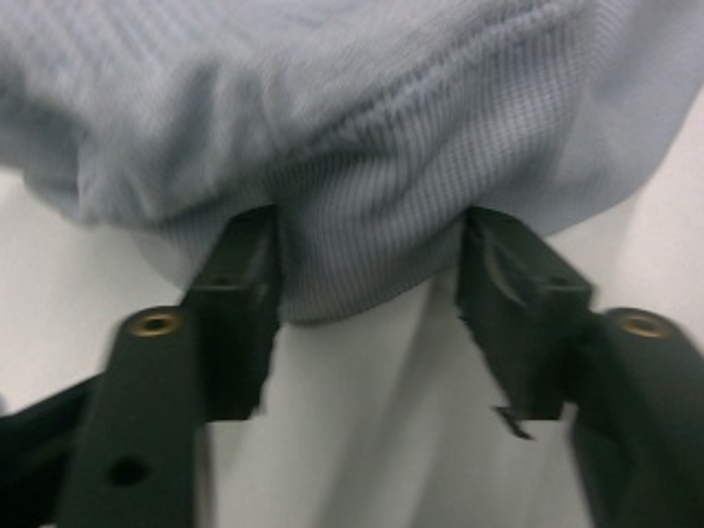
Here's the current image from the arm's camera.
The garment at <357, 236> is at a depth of 10.0 cm.
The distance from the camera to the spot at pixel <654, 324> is 7.2 cm.
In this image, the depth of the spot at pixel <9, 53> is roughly 8.9 cm.
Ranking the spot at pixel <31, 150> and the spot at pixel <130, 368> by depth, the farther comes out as the spot at pixel <31, 150>.
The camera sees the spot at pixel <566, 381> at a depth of 7.8 cm.
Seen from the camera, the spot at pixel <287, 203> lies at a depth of 10.2 cm.
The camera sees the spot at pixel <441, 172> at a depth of 9.5 cm.
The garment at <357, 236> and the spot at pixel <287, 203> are 1.7 cm apart.
